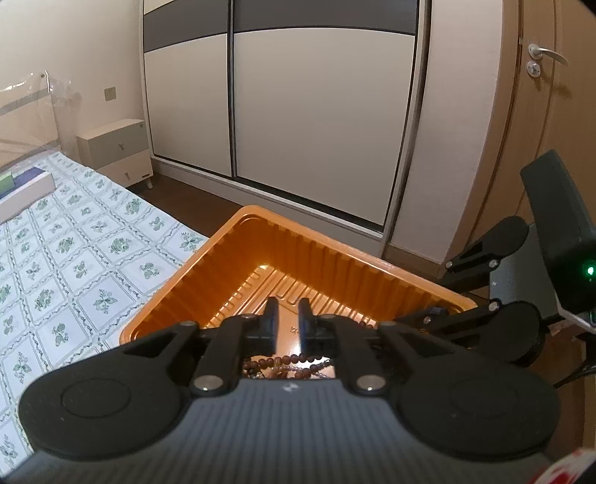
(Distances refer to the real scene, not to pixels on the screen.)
Going straight from the spot at (160, 228) to the spot at (508, 184) covers 1.080 m.
The range from the camera to the spot at (327, 330) is 0.098 m.
The depth at the spot at (322, 182) is 1.242 m.
In this photo, of the spot at (519, 313) and the spot at (224, 339), the one closer to the camera is the spot at (224, 339).
From where the picture was taken, the spot at (508, 184) is about 0.762 m away.
